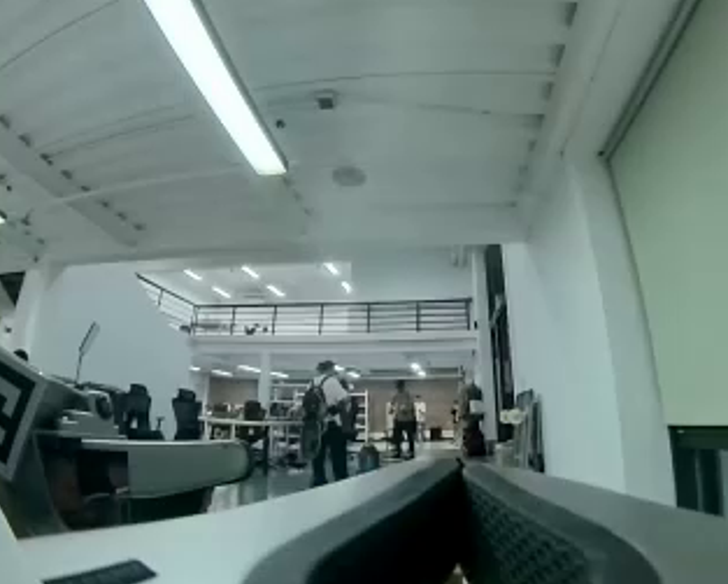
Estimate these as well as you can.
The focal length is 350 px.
Which sits closer to the camera, pixel column 701, row 329 or pixel column 384, row 98, in this frame? Format: JSON Answer: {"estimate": "pixel column 701, row 329"}
Quick one: depth of pixel column 150, row 419? (in m) Format: JSON Answer: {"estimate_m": 4.65}
Give me the range from the camera to pixel column 366, row 154. (in m) Format: JSON Answer: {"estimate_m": 2.12}
how far is it pixel column 150, row 419 to pixel column 701, row 329
(in m) Format: JSON Answer: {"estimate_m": 5.85}
Pixel column 231, row 226 closer than pixel column 631, row 68? Format: JSON Answer: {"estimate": false}
